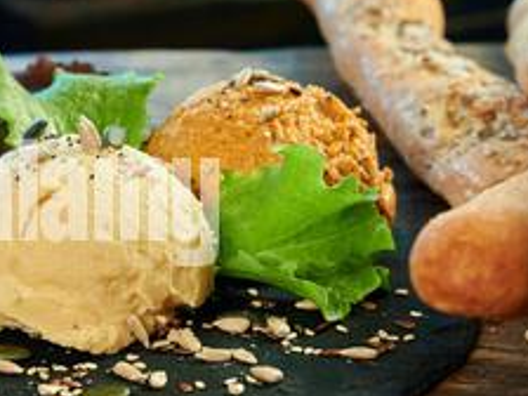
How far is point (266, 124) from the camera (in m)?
0.54
